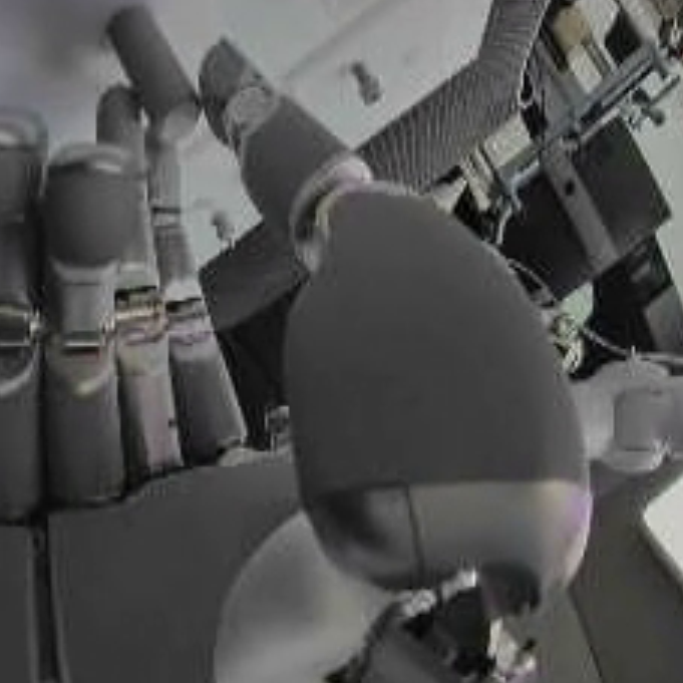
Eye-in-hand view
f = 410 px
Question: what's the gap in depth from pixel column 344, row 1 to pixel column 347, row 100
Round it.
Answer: roughly 4in

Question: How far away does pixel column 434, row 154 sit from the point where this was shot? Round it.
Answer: roughly 21in

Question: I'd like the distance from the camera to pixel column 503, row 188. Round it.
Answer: roughly 45in

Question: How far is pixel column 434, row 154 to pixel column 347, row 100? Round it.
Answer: roughly 13in

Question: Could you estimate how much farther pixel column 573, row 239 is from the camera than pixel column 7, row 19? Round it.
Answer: roughly 43in

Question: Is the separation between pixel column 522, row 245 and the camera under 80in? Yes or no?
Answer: yes

